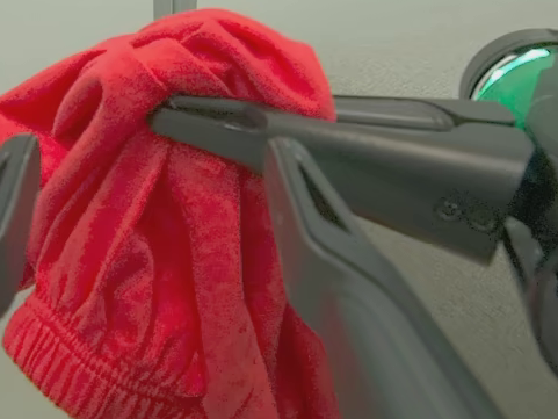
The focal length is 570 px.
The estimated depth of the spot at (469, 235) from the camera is 13 cm.
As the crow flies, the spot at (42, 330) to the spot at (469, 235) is 10 cm.
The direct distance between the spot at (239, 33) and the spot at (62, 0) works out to 69 cm.
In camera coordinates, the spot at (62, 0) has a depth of 72 cm.
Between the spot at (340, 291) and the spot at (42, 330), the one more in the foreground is the spot at (340, 291).
